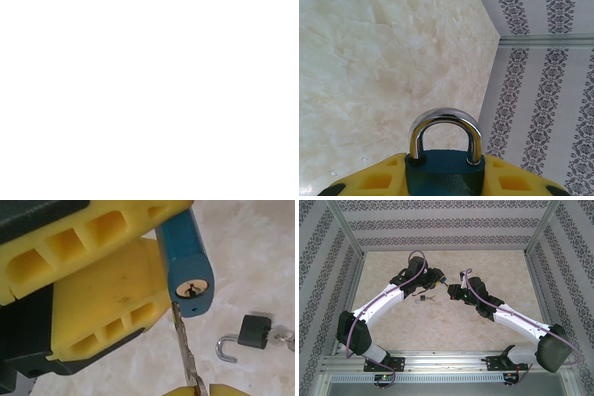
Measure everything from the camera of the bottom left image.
Depth comparison between the small black padlock seen at column 253, row 331 and the blue padlock seen at column 182, row 257: which is farther?
Answer: small black padlock
I need the width of the small black padlock seen at column 253, row 331. Report lengths in centimeters.
Answer: 2.8
What's the z-distance of the keyway seen at column 193, row 290 from the camera? Report lengths in centimeters.
Answer: 11.5
